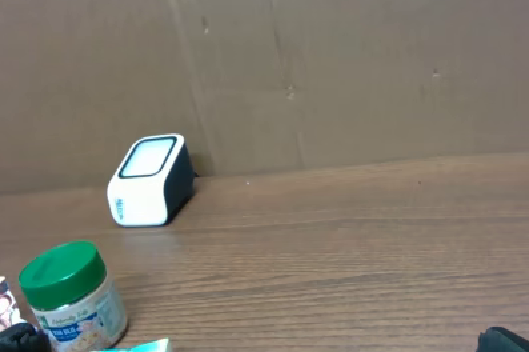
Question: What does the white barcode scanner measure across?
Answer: 11.1cm

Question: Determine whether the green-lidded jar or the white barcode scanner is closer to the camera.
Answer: The green-lidded jar

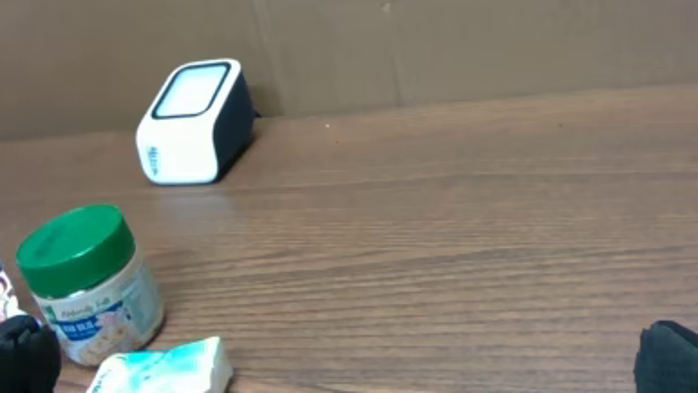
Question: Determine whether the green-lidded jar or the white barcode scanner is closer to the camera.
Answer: The green-lidded jar

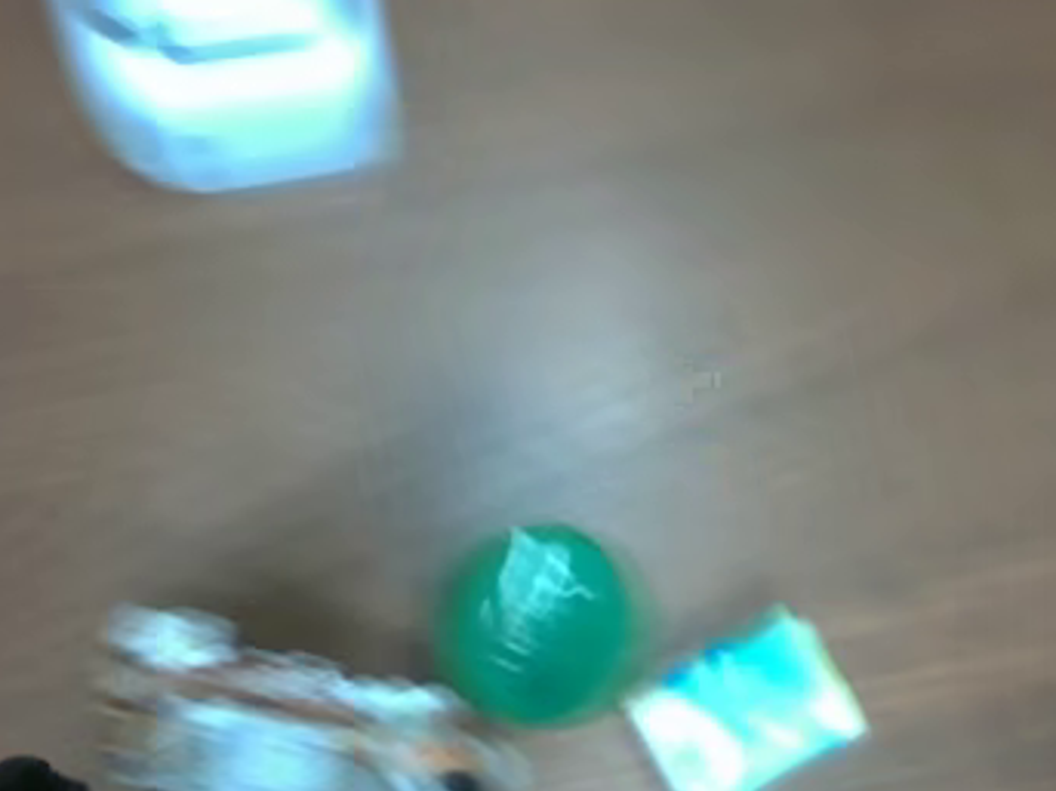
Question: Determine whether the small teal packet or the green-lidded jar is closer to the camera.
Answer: The green-lidded jar

